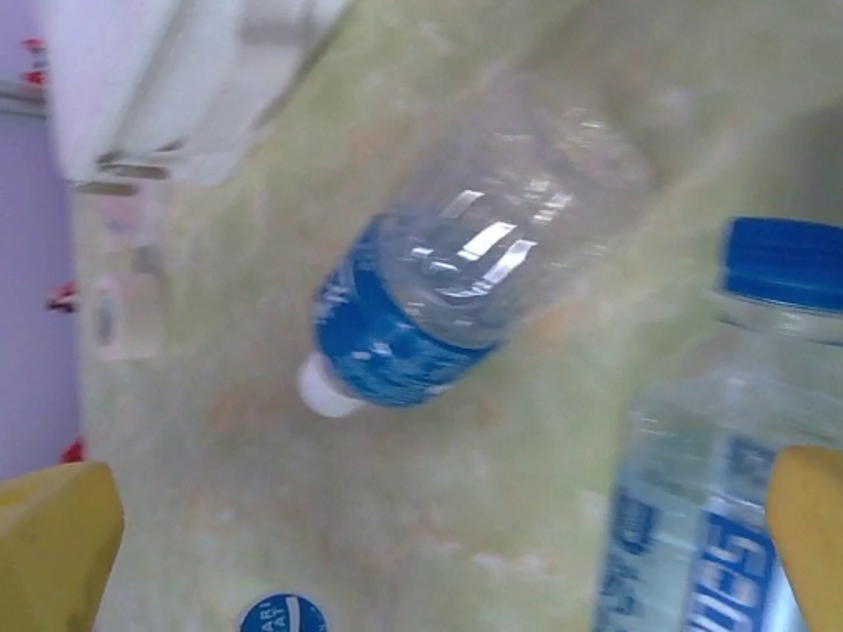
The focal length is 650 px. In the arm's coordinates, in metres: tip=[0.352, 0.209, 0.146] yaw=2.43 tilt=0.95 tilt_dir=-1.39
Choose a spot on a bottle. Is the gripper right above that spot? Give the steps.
Bottle: at (782, 377)
Spot straight below the gripper: (700, 413)
Offset right in the image ≈ 0.014 m
Offset up in the image ≈ 0.008 m
Image right, in the arm's axes = (cos(yaw), sin(yaw)) = (cos(2.43), sin(2.43)) = (-0.757, 0.653)
Image up, in the arm's axes = (-sin(yaw), cos(yaw)) = (-0.653, -0.757)
Move = offset right · image right + offset up · image up = 0.014 · (-0.757, 0.653) + 0.008 · (-0.653, -0.757) = (-0.016, 0.003) m
New position = tip + move = (0.352, 0.209) + (-0.016, 0.003) = (0.336, 0.212) m
Length of the move = √((-0.016)² + 0.003²) = 0.016 m
Lined up (within 0.02 m)? 0.016 < 0.02, so yes
